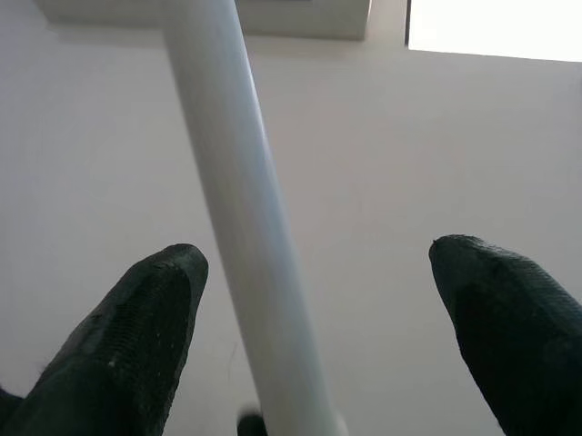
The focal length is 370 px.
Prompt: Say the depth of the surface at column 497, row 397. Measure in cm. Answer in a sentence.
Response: The surface at column 497, row 397 has a depth from the camera of 7.3 centimeters.

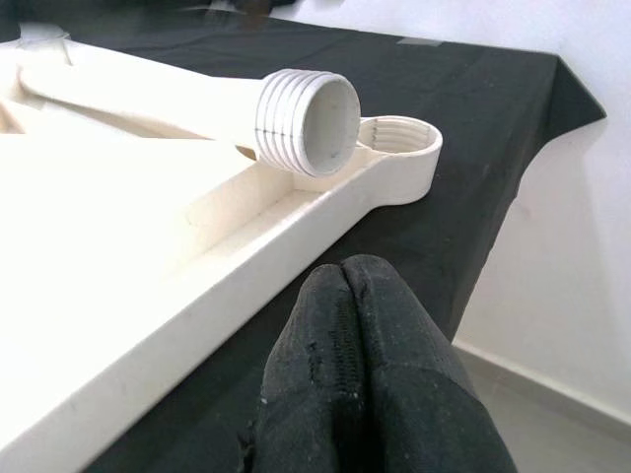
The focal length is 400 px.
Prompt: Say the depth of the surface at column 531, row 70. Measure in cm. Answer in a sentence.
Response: The surface at column 531, row 70 has a depth from the camera of 49.8 centimeters.

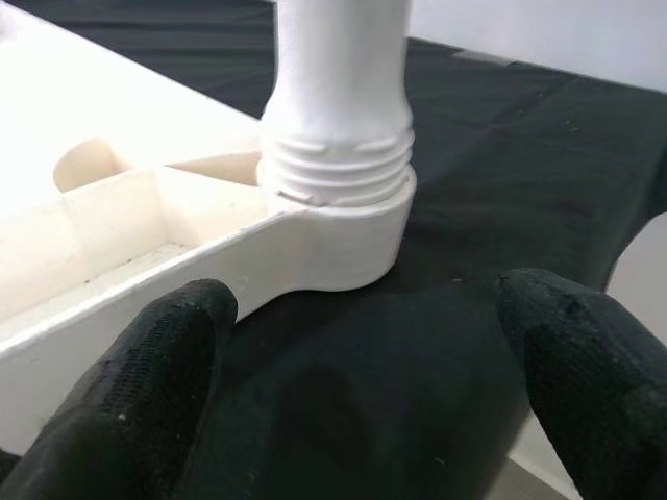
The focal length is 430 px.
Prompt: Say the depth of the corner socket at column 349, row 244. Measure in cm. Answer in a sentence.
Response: The corner socket at column 349, row 244 has a depth from the camera of 17.4 centimeters.

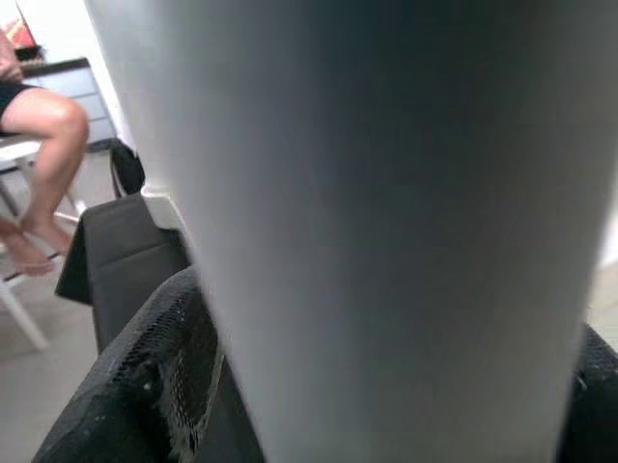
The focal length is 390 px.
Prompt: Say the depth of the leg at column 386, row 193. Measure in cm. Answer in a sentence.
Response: The leg at column 386, row 193 has a depth from the camera of 4.9 centimeters.

